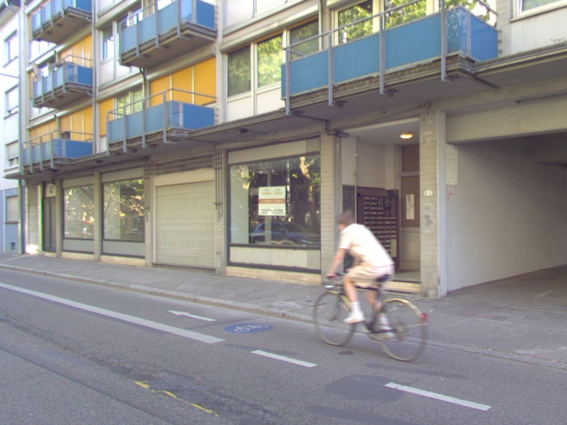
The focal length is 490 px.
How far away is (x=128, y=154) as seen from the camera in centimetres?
1574

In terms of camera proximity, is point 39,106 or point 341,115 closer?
point 341,115

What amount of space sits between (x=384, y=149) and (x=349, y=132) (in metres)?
1.94

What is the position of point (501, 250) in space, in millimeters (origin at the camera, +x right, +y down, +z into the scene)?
(4946, 831, 10823)

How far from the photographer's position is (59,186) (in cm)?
2255

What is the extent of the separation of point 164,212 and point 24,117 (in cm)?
1389

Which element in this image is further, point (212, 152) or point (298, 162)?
point (212, 152)

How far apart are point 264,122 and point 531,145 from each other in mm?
6846

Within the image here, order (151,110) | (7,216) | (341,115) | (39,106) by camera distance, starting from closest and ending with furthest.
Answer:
(341,115) → (151,110) → (39,106) → (7,216)

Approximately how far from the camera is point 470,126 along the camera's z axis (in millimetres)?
8879

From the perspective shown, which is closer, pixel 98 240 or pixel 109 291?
pixel 109 291

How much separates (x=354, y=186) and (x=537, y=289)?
4303mm

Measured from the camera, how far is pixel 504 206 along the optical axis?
11.0m

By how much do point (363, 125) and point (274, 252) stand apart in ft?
12.6

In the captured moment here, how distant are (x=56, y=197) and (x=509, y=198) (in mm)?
19059

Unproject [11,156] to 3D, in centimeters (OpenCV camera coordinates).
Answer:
(-1444, -290, 2779)

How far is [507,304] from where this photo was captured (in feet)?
25.8

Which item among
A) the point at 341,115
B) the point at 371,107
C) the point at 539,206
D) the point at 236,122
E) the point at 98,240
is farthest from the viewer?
the point at 98,240

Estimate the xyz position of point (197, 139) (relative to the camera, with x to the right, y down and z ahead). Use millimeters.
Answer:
(-2188, -1836, 13095)

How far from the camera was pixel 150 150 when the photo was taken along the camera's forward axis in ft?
48.5

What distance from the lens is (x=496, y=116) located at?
853cm

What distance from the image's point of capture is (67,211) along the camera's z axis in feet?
74.5

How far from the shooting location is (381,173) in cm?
1226
